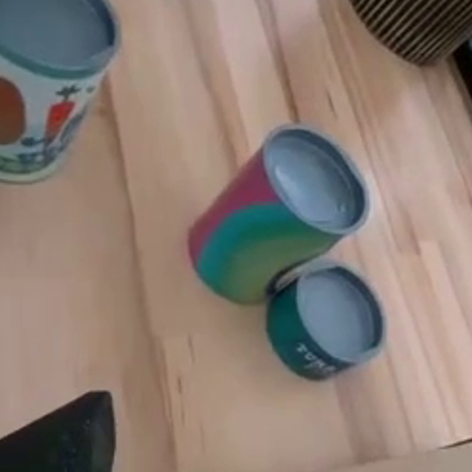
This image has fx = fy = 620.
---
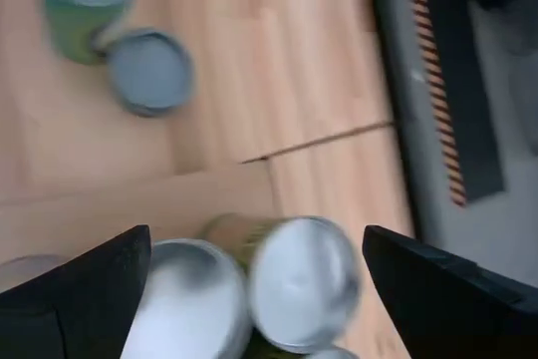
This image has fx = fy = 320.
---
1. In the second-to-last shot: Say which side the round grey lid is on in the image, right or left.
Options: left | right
right
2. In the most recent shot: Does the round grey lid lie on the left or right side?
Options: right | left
left
